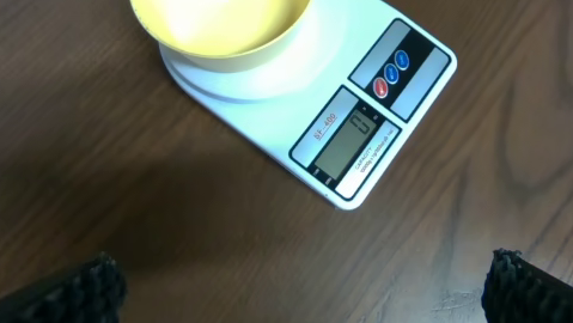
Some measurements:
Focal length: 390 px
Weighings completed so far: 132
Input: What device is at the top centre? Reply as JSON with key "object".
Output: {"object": "kitchen scale"}
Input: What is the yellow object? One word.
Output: Bowl
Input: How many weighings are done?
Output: 132 weighings
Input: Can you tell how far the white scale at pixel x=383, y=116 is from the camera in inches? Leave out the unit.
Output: 11.0
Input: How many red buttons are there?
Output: Just one
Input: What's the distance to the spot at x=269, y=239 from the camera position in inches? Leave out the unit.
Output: 11.0
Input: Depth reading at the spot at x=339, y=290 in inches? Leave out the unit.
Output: 10.6
